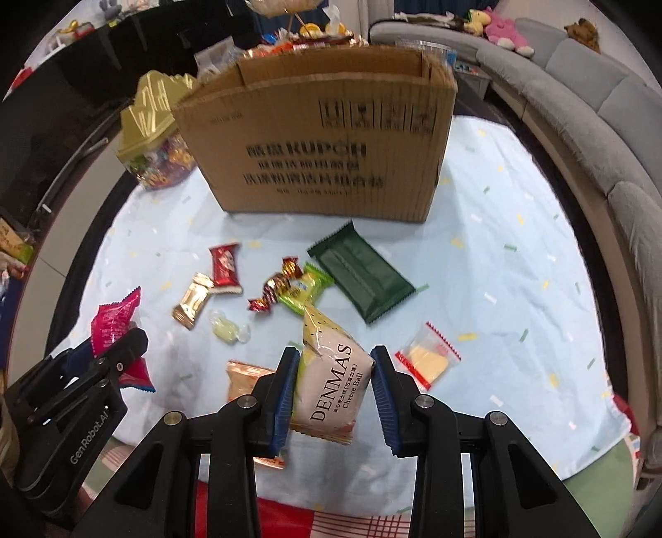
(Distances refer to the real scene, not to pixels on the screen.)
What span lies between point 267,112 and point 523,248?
28.1 cm

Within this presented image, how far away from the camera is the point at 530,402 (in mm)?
157

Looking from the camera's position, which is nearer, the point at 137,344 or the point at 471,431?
the point at 471,431

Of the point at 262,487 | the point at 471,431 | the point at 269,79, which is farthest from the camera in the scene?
the point at 269,79

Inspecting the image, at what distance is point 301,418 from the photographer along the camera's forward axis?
98 millimetres

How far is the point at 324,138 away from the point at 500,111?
1.704 meters

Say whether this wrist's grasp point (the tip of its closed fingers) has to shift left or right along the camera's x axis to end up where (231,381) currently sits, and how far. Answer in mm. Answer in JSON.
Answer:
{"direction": "left", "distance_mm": 81}

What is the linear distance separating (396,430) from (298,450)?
140mm

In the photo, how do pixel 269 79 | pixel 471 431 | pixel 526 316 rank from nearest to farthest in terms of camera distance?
pixel 471 431, pixel 526 316, pixel 269 79

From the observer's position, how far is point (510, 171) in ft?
0.907

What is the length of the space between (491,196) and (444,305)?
166 millimetres

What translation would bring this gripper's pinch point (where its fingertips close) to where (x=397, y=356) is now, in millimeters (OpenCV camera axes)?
(48, 19, 61)

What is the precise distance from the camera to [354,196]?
227 millimetres

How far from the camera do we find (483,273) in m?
0.216

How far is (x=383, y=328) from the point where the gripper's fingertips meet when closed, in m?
0.085

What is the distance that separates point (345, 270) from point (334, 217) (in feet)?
0.231

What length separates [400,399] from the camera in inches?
2.94

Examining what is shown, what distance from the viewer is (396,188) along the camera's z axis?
20.7 cm

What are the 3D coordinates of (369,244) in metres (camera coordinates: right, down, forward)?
(0.032, -0.037, 0.231)

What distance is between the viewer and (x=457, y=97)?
16.11 inches

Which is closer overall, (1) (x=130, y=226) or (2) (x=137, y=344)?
(2) (x=137, y=344)

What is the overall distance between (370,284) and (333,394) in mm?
130

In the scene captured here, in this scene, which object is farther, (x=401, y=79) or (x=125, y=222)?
(x=125, y=222)

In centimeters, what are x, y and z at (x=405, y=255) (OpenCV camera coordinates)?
(6.6, -2.7, 23.3)

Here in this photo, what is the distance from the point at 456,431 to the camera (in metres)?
0.056

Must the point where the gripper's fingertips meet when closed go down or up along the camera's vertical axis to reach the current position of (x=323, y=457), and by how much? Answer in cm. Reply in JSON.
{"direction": "down", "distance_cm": 9.5}

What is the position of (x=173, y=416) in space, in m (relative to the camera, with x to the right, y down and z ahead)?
(-0.050, 0.041, 0.059)
